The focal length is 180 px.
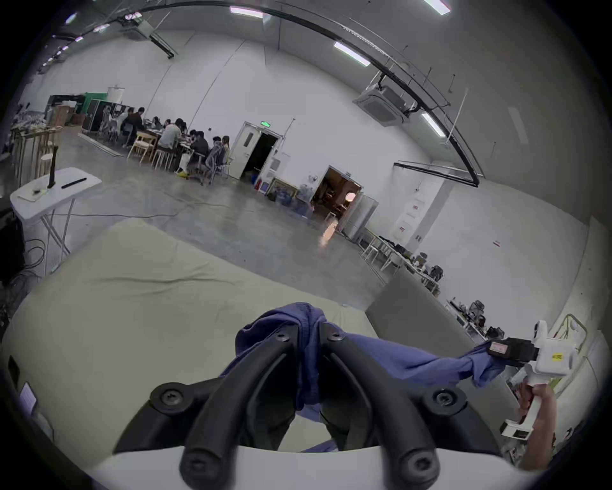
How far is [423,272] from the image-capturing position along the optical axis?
426.4 centimetres

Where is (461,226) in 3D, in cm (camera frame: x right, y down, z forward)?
(590.3, -70.5, 523.1)

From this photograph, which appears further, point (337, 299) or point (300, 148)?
point (300, 148)

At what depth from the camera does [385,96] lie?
2.386m

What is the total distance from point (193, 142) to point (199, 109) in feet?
10.727

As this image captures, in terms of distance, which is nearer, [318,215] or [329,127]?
[329,127]

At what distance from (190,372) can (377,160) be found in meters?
7.973

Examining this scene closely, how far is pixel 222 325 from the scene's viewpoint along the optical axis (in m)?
0.701

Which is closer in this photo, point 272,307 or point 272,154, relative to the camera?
point 272,307

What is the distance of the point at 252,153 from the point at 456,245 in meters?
8.540

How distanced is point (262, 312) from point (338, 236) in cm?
573.7

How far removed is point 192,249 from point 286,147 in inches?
237.60

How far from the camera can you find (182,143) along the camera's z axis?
3.203 metres

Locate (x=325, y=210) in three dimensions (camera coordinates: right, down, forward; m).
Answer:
(0.889, -1.607, 8.248)

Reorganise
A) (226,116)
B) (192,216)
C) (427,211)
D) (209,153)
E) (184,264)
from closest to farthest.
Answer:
(184,264)
(192,216)
(209,153)
(226,116)
(427,211)

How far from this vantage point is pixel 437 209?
21.141 ft

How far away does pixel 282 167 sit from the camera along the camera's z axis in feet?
20.292

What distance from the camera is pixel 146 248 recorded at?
2.501 ft

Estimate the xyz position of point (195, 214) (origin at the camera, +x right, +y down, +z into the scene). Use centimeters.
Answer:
(-168.3, -46.5, 240.1)

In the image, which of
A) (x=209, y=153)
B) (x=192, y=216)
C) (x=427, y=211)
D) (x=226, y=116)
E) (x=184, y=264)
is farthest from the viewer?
(x=427, y=211)

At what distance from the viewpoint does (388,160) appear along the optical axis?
6.591 meters

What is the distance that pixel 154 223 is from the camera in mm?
1655

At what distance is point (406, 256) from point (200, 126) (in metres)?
8.310
